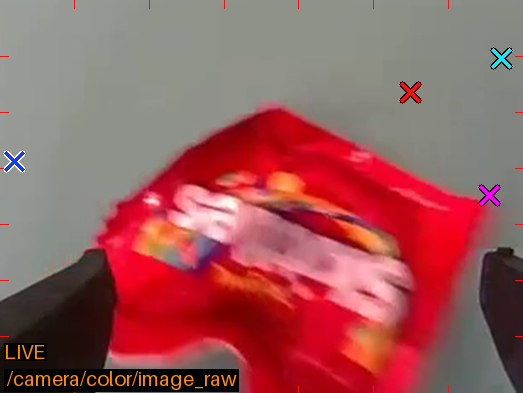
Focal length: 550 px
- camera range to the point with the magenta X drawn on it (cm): 14.7
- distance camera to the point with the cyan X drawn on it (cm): 15.6
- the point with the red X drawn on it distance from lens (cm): 15.4
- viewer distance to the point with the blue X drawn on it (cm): 15.2
